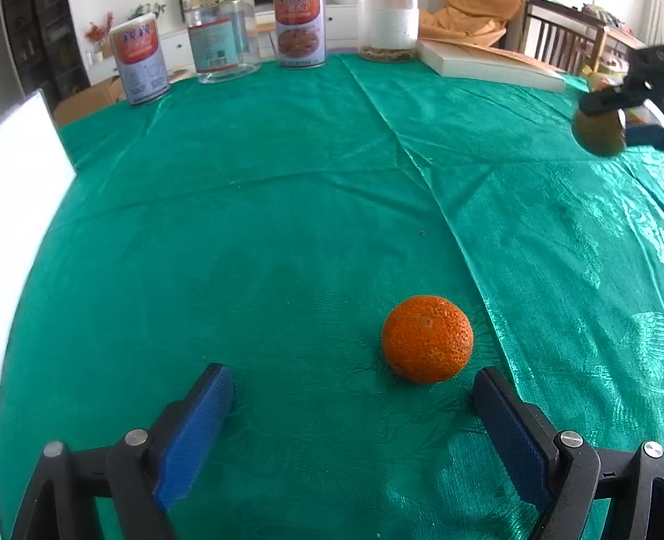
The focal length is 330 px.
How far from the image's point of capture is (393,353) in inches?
4.11

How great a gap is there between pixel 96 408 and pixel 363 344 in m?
0.121

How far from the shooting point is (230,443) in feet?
0.331

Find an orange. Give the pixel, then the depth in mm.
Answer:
(427, 339), 99 mm

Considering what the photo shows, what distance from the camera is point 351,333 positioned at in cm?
12.7

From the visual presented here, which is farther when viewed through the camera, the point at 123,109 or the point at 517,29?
the point at 517,29

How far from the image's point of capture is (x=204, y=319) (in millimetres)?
134

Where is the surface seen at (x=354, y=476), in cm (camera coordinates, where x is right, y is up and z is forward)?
(0.7, -6.8, 9.2)

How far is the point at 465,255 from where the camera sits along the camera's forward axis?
148 mm

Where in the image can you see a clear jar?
(221,33)

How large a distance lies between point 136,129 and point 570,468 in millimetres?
399

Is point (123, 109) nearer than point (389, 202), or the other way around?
point (389, 202)

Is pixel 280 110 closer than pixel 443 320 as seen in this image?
No

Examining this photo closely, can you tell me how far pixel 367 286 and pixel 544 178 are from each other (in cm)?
16.3

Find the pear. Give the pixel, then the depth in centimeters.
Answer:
(599, 134), 15.6 centimeters

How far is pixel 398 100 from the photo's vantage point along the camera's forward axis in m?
0.271

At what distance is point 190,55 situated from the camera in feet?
6.552

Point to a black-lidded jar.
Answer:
(388, 21)

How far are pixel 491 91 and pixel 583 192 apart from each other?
0.191 meters

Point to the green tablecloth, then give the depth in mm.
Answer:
(301, 195), 182 mm

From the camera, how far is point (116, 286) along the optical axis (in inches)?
5.82

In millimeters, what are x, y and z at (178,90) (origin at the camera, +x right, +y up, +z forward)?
(-202, 233, 346)
